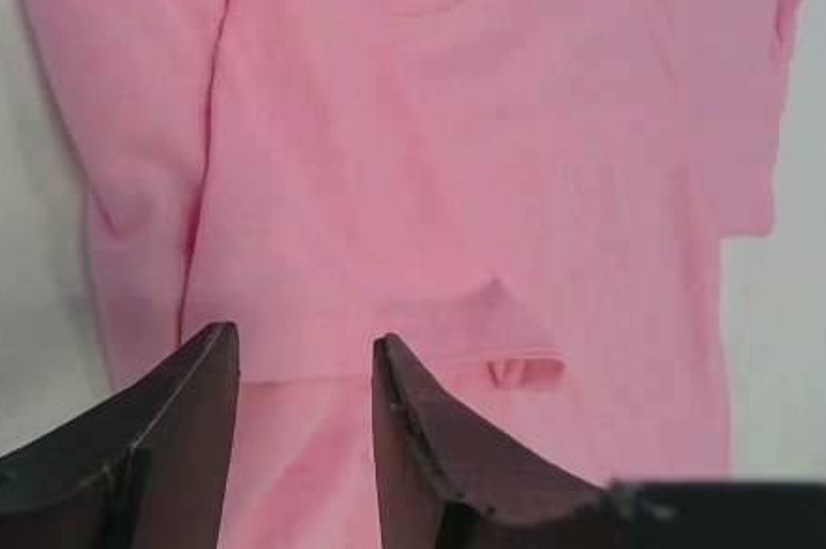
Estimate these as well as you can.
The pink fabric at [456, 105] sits fifteen centimetres from the gripper's fingertips.
